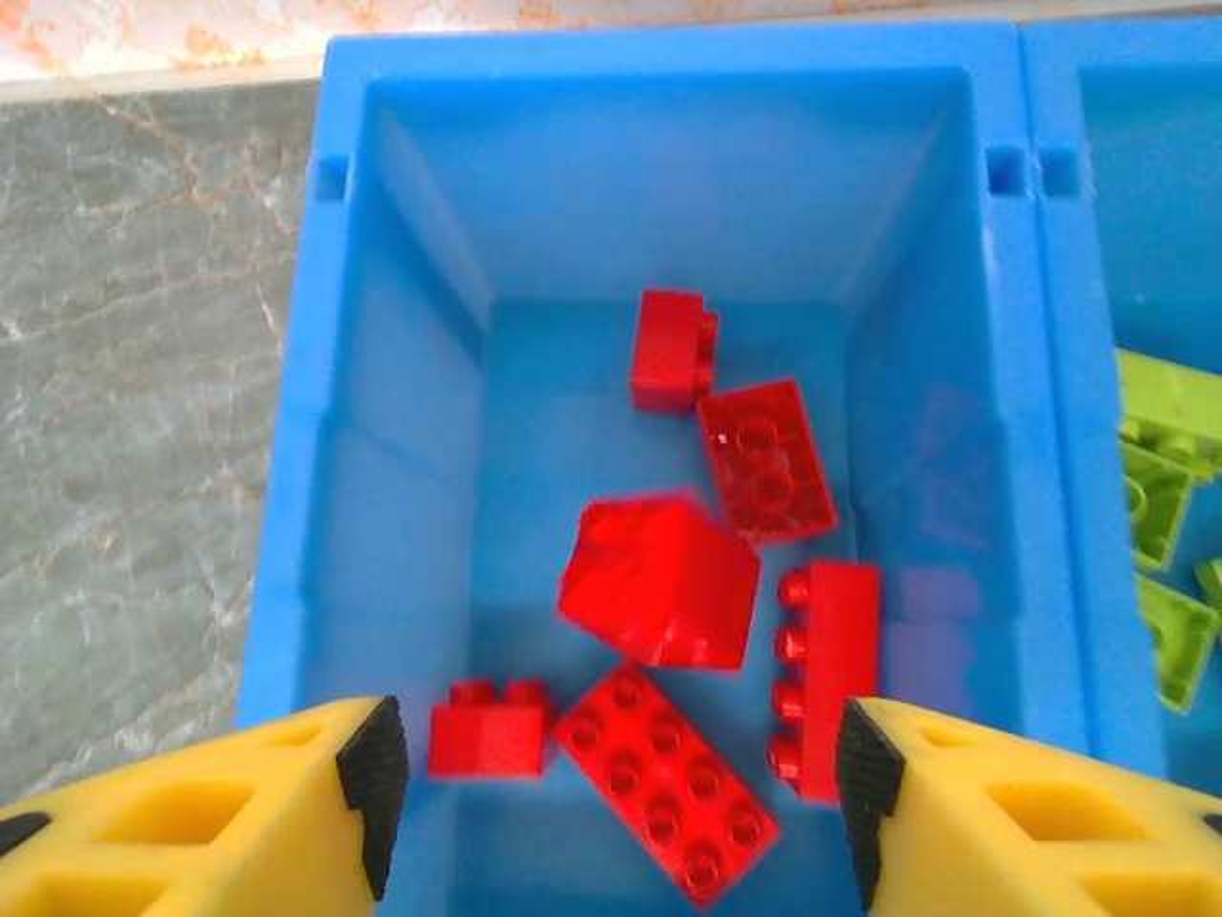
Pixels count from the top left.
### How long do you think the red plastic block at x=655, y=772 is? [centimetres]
6.5

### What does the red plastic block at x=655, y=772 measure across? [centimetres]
3.2

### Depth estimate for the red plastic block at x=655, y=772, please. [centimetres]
21.2

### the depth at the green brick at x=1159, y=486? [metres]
0.219

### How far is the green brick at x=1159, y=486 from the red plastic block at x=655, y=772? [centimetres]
17.0

